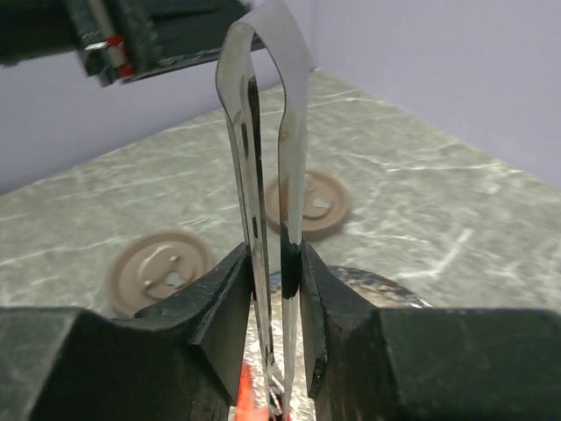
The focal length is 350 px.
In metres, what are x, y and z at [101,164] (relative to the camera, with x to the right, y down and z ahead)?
(-0.290, -0.069, 0.535)

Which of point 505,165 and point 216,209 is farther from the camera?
point 505,165

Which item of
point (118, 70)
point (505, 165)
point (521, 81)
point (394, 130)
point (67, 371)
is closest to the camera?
point (67, 371)

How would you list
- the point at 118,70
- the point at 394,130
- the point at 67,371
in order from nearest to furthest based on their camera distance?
the point at 67,371, the point at 118,70, the point at 394,130

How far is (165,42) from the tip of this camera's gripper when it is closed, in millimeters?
117

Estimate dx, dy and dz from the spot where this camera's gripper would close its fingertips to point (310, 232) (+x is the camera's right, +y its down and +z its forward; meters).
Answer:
(0.034, 0.011, 0.273)

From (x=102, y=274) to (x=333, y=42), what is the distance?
0.611 metres

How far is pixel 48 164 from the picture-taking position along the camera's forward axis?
0.537 meters

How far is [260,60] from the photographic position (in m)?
0.690

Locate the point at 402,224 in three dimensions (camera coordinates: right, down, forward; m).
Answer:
(0.150, 0.021, 0.446)

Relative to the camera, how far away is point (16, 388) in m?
0.029

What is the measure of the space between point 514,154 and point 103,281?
0.598 metres

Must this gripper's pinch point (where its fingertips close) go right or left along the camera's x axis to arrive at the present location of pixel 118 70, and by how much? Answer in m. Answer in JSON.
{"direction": "left", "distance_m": 0.084}

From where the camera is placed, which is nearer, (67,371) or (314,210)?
(67,371)

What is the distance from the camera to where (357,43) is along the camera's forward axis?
0.667 meters

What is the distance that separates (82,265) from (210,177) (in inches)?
7.95

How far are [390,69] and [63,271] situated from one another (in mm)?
609

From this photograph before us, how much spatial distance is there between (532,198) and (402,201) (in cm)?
18.4

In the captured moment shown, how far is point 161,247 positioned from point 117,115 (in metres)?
0.292

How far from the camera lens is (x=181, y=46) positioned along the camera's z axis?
0.572ft

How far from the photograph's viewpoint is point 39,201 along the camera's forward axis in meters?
0.480

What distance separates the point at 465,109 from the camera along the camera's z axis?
55.7cm

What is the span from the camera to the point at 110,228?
0.444 metres

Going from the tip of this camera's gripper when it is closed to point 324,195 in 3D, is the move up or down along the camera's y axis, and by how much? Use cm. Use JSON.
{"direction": "up", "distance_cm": 3.6}

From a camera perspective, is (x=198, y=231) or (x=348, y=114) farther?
(x=348, y=114)

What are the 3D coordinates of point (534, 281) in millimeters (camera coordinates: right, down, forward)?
(281, 82, 387)

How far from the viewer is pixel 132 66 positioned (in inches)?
6.91
